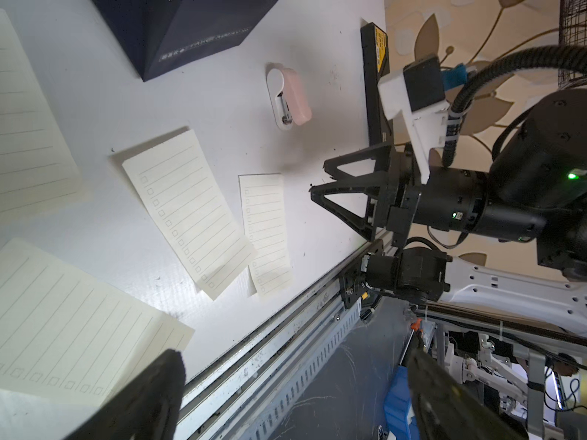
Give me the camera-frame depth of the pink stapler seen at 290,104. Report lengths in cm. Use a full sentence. From where the picture was taken, the pink stapler seen at 290,104 is about 29.9 centimeters away.
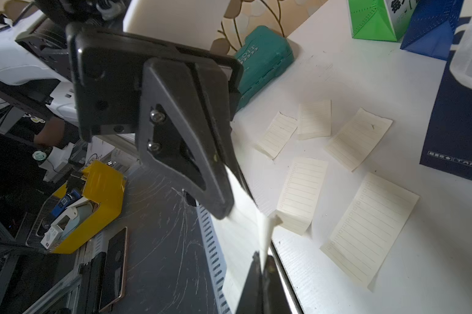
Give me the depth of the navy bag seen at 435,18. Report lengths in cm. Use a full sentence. From where the picture was taken, the navy bag seen at 435,18 is about 32.3 centimeters away.
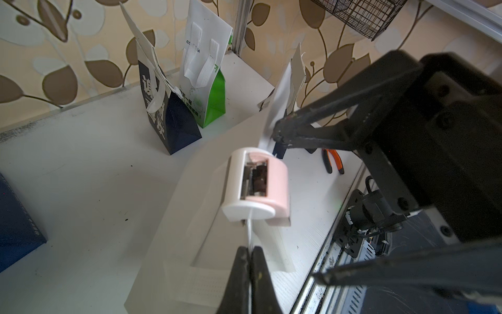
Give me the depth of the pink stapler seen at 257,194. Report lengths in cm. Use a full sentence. From where the picture was taken, the pink stapler seen at 257,194 is about 10.6 centimeters away.
